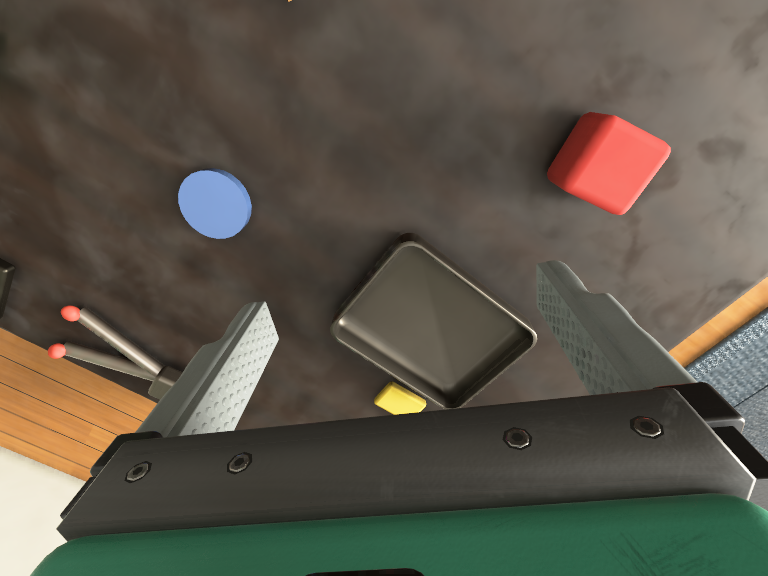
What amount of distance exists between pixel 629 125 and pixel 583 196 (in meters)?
0.04

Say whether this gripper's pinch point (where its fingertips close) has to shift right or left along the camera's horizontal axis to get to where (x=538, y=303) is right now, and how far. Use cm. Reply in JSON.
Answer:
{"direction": "right", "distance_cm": 5.5}

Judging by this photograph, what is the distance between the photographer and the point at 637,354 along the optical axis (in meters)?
0.10

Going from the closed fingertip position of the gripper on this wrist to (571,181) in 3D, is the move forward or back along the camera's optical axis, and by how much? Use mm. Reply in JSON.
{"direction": "forward", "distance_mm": 61}

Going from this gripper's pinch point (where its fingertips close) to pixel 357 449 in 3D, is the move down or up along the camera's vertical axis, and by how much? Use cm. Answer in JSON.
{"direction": "down", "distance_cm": 2.3}

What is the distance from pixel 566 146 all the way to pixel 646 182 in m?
0.05

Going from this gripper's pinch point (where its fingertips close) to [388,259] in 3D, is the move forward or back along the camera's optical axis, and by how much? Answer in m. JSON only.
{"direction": "forward", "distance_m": 0.103}

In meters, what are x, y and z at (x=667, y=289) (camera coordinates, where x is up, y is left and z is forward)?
(-0.001, -0.212, 0.294)

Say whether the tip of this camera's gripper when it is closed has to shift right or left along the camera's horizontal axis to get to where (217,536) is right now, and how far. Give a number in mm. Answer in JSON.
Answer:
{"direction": "left", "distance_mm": 32}

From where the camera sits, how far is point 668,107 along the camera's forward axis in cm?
23.9

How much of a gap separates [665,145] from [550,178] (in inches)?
2.36

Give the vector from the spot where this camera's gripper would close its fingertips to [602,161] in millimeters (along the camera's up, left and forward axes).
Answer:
(77, -115, 55)

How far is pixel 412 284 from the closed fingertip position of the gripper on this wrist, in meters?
0.14

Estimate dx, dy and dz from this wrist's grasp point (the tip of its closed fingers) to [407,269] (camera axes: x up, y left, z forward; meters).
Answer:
(0.020, -0.011, 0.129)

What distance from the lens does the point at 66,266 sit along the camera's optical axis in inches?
12.17

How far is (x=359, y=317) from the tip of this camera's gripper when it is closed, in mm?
153

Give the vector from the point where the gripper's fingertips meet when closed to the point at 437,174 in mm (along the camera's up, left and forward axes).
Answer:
(82, -29, 99)

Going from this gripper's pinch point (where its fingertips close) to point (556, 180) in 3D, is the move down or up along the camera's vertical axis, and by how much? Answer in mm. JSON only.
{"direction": "up", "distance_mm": 72}

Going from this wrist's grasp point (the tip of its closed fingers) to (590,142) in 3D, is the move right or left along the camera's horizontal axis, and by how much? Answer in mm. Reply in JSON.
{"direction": "right", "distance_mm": 108}

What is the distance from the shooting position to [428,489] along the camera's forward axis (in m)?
0.06
